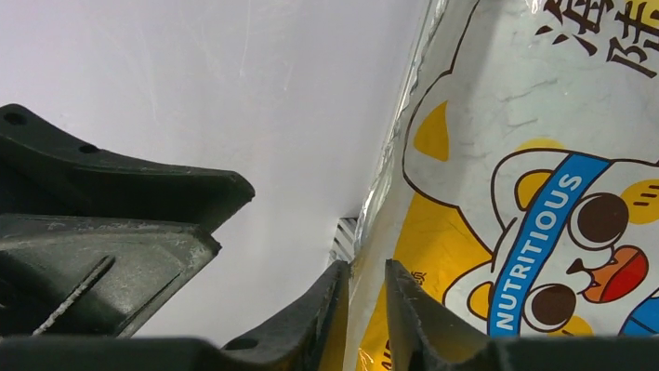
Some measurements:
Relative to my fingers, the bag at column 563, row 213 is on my right.
